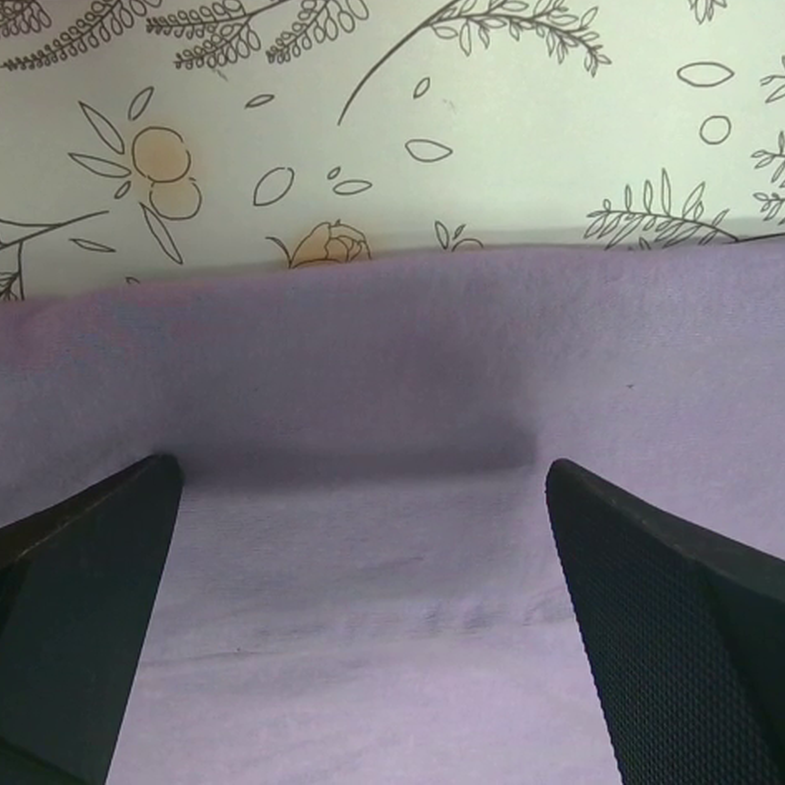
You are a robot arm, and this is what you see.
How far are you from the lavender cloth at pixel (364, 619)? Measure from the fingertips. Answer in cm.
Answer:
5.3 cm
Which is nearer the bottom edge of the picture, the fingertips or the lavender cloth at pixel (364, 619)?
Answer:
the lavender cloth at pixel (364, 619)
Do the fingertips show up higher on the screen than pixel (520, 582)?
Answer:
yes
